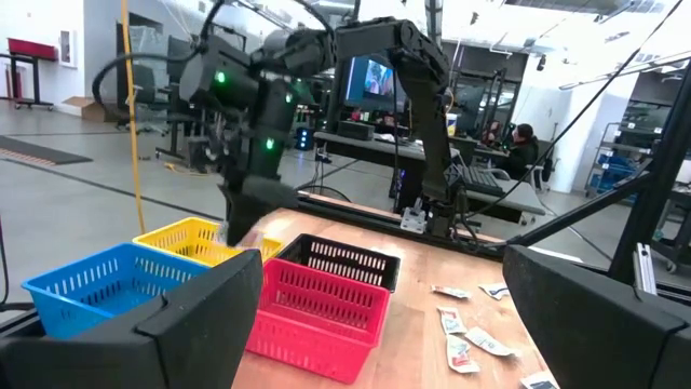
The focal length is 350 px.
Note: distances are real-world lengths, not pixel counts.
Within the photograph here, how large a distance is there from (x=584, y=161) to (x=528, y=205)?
15.041 feet

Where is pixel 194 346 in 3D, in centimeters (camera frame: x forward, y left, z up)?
(7.0, 3.1, -3.0)

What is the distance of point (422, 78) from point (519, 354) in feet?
1.391

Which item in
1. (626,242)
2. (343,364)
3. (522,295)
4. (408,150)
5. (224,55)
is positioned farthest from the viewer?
(408,150)

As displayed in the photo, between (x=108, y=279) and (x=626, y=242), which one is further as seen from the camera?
(x=626, y=242)

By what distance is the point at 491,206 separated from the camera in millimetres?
1042

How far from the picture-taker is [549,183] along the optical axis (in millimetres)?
4886

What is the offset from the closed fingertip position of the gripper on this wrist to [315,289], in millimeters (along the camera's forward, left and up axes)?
(309, 49, -90)

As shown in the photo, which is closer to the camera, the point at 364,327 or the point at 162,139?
the point at 364,327

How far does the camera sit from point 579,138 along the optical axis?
465.8cm

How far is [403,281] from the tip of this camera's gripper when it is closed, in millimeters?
472

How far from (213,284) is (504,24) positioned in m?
5.103

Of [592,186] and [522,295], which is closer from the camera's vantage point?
[522,295]

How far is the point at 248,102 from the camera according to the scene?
0.385m

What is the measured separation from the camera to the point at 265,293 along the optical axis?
0.410m

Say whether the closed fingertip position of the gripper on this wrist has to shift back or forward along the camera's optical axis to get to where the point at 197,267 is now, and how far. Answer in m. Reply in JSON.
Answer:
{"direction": "forward", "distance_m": 0.269}

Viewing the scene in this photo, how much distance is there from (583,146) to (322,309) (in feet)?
17.646

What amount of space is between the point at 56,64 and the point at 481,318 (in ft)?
19.839

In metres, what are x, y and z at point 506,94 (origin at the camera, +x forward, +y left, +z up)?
(4.462, -2.035, 1.325)

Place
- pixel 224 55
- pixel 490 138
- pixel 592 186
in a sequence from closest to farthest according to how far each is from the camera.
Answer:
pixel 224 55 → pixel 490 138 → pixel 592 186

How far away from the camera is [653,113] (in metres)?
4.381

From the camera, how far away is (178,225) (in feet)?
1.571

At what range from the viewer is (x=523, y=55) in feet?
14.495

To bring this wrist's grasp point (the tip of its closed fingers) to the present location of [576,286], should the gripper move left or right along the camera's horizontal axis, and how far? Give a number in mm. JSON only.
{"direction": "right", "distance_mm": 40}

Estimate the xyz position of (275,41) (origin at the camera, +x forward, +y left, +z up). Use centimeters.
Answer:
(40.4, 8.4, 18.1)

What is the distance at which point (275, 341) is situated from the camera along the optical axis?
0.326 meters

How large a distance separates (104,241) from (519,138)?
3.856 meters
